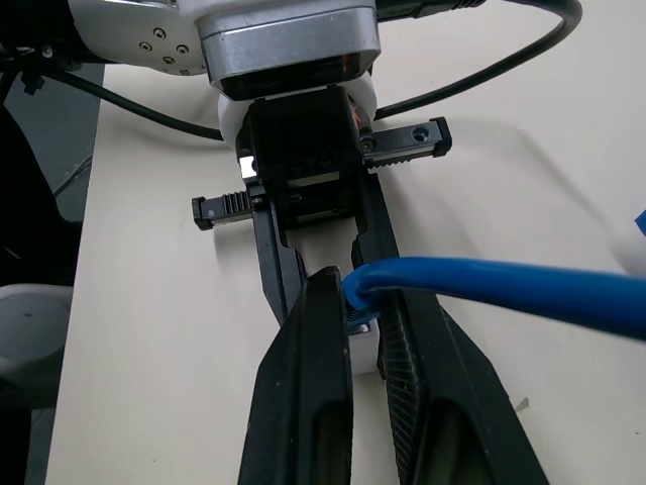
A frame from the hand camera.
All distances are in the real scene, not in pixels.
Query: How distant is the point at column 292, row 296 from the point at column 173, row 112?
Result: roughly 0.161 m
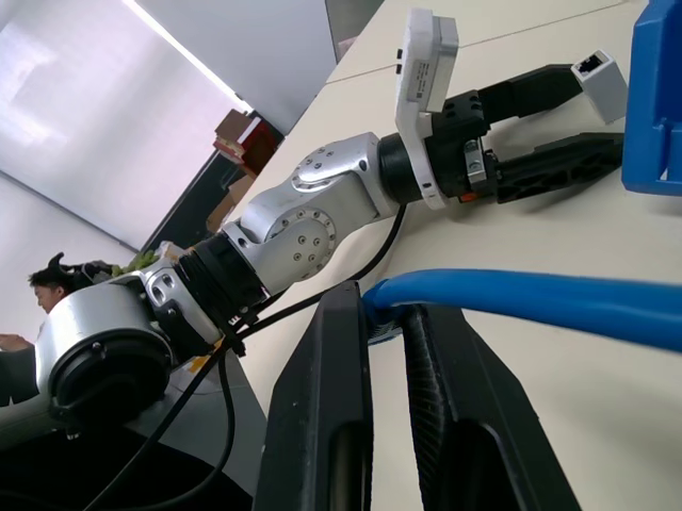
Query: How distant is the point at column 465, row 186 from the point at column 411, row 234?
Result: roughly 0.084 m
